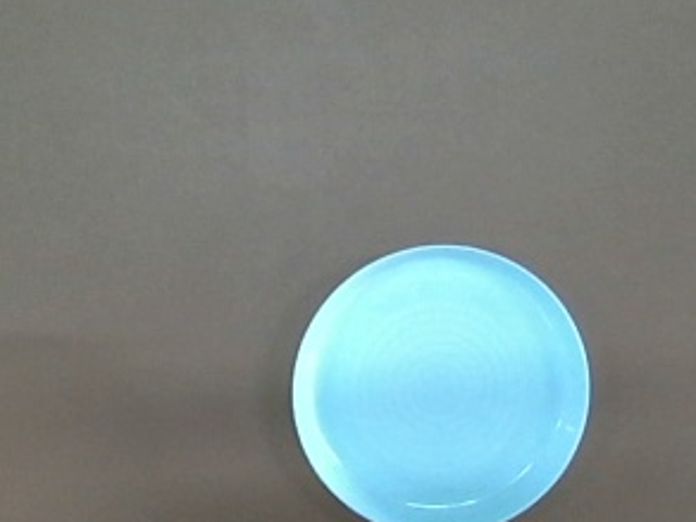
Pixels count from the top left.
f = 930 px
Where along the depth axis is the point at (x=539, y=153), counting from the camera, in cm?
58.1 centimetres.
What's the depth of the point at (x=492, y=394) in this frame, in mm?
578 millimetres.
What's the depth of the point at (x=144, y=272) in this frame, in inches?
22.9 inches.
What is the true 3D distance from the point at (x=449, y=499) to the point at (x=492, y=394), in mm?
72 millimetres.
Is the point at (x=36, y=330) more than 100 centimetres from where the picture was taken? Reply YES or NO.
NO.
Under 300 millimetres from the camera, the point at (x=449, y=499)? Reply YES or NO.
NO.
